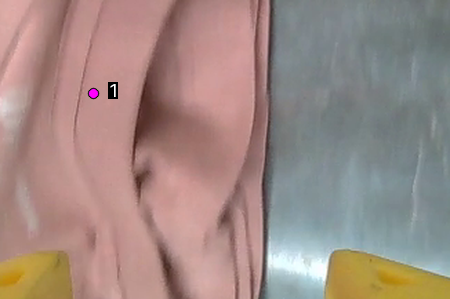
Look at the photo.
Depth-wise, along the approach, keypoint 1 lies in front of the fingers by 69 mm.
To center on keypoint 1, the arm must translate left.
